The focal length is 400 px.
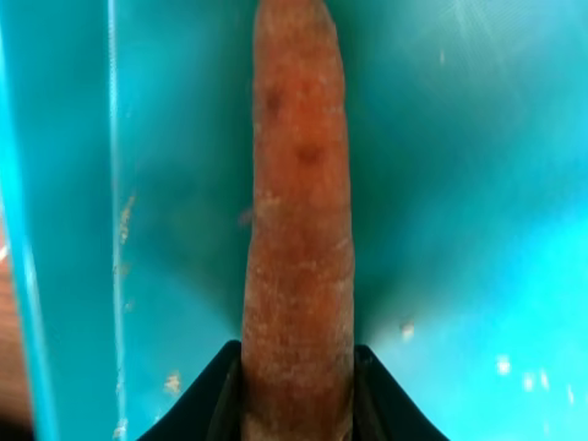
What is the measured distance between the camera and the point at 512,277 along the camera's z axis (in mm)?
91

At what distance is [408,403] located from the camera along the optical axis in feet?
0.214

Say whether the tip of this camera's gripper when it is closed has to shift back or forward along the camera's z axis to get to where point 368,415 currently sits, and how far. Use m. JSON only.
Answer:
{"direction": "back", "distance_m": 0.026}

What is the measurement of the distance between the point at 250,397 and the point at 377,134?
58mm

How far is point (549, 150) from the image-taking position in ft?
0.260

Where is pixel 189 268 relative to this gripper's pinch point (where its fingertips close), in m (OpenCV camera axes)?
(-0.026, -0.022, 0.003)

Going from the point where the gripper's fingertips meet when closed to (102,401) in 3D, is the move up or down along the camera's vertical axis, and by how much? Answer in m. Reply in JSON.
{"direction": "down", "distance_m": 0.021}

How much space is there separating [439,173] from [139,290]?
0.079 m

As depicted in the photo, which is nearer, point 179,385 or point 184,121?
point 184,121

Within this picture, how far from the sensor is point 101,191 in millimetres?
90

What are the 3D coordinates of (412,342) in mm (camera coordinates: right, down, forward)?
(30, 31, 101)

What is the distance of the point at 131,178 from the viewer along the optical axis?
0.291ft

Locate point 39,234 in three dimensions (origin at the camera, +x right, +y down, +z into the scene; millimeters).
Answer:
(-58, 3, 90)

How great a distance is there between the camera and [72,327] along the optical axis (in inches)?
4.14

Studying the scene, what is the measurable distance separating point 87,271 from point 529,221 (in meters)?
0.104

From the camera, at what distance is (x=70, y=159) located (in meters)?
0.084

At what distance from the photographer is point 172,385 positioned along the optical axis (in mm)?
117

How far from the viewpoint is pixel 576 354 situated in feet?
0.322

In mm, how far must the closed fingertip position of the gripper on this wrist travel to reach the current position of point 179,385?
42

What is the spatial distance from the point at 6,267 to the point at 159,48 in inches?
3.12

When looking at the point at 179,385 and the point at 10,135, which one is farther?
the point at 179,385

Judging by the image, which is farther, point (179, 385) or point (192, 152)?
point (179, 385)

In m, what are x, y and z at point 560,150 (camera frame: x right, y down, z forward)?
(0.054, -0.014, 0.079)

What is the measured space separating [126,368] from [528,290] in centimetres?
11.1

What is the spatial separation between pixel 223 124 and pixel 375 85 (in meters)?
0.031
